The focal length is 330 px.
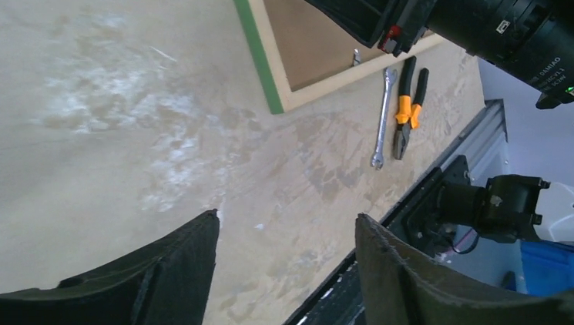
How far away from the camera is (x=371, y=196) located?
417 millimetres

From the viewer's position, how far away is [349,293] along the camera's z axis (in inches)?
15.99

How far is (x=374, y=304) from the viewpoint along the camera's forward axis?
0.11 metres

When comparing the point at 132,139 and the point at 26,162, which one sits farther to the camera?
the point at 132,139

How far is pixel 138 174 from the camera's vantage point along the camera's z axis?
249 millimetres

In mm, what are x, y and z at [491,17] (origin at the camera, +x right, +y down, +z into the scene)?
(120, -86, 188)

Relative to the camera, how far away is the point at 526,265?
0.79 meters

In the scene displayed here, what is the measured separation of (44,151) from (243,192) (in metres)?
0.15

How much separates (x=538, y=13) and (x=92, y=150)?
0.29 m

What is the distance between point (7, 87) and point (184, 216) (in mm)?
139

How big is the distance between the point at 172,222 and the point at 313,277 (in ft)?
0.57

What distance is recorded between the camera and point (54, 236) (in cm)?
22.1

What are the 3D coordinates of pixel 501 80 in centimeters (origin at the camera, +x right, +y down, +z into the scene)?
(42.9, -16.4, 63.5)

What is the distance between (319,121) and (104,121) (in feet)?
0.66

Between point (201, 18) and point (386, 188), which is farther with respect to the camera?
point (386, 188)

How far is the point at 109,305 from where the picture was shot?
0.07m

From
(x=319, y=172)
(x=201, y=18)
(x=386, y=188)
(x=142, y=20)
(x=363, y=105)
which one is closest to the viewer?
(x=142, y=20)

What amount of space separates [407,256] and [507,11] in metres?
0.17

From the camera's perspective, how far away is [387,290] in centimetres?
9.1

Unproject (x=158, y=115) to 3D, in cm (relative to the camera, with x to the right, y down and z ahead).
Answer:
(-9.7, -3.5, 25.5)

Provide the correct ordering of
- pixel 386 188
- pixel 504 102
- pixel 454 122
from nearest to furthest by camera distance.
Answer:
pixel 386 188 → pixel 454 122 → pixel 504 102

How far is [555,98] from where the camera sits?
20.1 centimetres

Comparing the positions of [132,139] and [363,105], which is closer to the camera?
[132,139]
